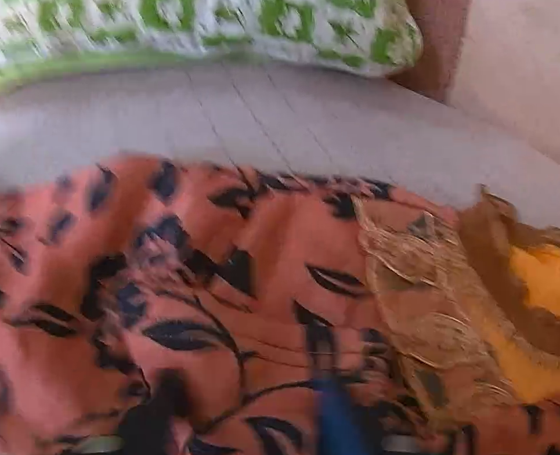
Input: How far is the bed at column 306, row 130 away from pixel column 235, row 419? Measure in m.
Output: ~0.212 m
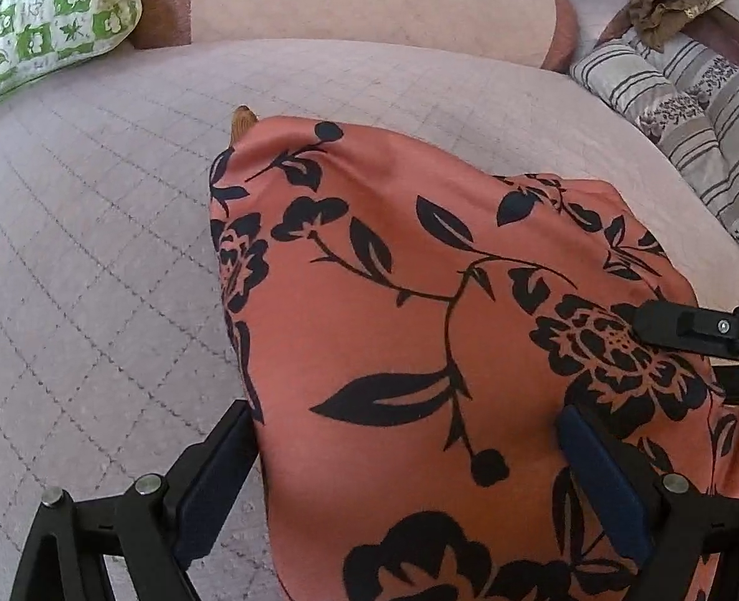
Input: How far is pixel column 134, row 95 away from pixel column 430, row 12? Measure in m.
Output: ~0.453 m
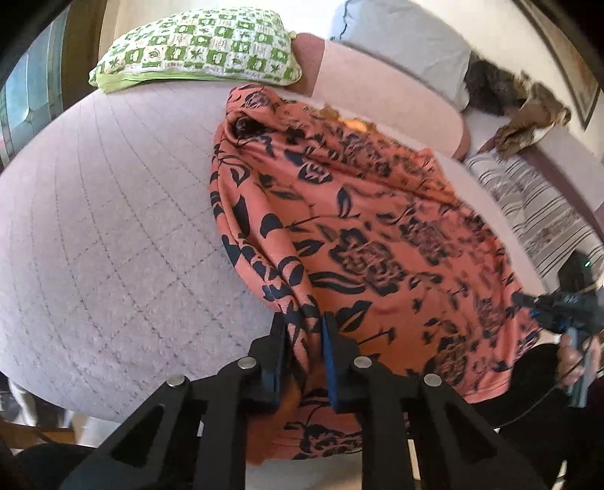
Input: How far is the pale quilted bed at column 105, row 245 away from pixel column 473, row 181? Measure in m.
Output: ~0.973 m
